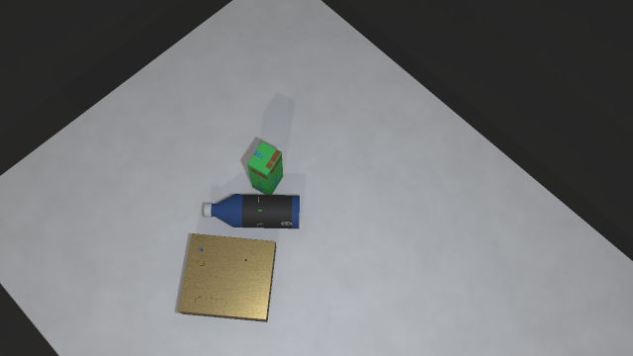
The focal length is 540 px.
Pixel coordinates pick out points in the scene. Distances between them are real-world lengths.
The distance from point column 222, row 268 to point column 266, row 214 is 5.3 in.
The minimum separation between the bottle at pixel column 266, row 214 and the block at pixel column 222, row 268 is 1.0 in.
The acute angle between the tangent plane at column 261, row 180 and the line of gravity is 0°.
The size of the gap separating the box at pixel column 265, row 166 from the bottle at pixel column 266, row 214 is 0.3 in.
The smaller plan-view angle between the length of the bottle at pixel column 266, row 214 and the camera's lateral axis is 1°.
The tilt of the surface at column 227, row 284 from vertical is 90°.
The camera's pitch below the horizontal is 69°.
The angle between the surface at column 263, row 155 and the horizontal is 0°.
